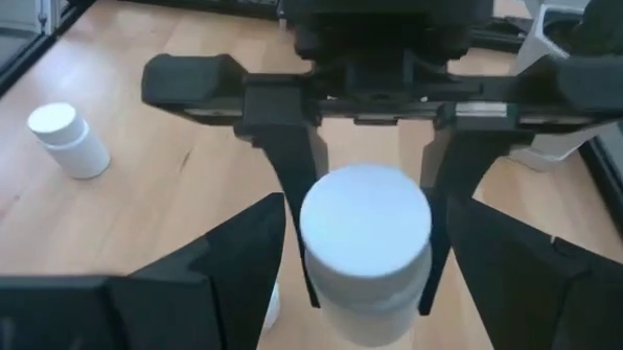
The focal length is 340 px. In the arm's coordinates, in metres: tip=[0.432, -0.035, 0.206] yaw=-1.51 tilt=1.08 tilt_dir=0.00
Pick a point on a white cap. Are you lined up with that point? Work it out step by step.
White cap: at (56, 124)
Where the gripper would land, going straight down: (365, 219)
Gap right in the picture ≈ -0.235 m
Gap up in the picture ≈ 0.157 m
Picture right, in the arm's axes = (cos(yaw), sin(yaw)) = (cos(-1.51), sin(-1.51)) = (0.061, -0.998)
Picture up, in the arm's axes = (-sin(yaw), cos(yaw)) = (0.998, 0.061)
Move = gap right * picture right + gap up * picture up = -0.235 * (0.061, -0.998) + 0.157 * (0.998, 0.061) = (0.142, 0.244) m
Goal = tip + move = (0.432, -0.035) + (0.142, 0.244) = (0.574, 0.209) m
Length of the move = sqrt(0.142^2 + 0.244^2) = 0.282 m
Lined up (within 0.02 m)? 0.282 >= 0.02, so no
